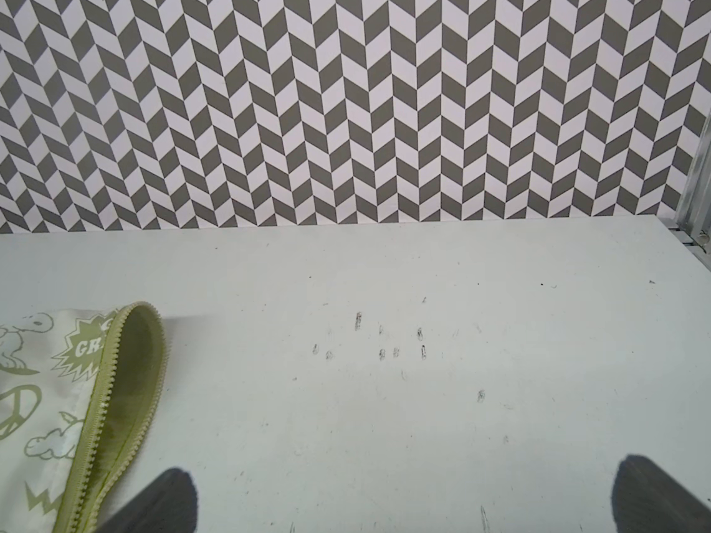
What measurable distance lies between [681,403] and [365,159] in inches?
12.95

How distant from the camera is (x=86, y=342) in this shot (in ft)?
0.92

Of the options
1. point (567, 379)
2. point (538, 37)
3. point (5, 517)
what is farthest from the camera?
point (538, 37)

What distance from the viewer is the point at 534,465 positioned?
224 mm

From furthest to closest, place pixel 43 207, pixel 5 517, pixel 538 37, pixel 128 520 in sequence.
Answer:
pixel 43 207, pixel 538 37, pixel 5 517, pixel 128 520

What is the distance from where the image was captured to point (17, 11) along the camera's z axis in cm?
41.4

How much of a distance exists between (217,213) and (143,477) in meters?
0.31

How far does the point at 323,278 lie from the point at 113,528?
0.996 ft

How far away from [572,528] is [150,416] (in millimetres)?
248

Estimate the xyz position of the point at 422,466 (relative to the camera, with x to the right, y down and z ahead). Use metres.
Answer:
(0.038, 0.102, 0.232)

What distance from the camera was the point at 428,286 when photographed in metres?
0.35

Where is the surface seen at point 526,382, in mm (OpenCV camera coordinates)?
(110, 69, 265)

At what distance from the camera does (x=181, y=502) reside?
0.09 metres

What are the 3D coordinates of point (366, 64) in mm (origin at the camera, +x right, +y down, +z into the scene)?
(13, -185, 398)

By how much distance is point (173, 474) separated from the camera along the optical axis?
9.0 centimetres

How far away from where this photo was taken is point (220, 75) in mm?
421

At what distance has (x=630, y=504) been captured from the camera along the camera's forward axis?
8.5 cm

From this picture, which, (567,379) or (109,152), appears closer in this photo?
(567,379)

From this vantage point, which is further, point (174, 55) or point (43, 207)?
point (43, 207)

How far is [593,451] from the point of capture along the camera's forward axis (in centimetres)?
22.6

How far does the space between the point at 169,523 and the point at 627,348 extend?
0.29 m

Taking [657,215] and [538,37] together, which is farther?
[657,215]
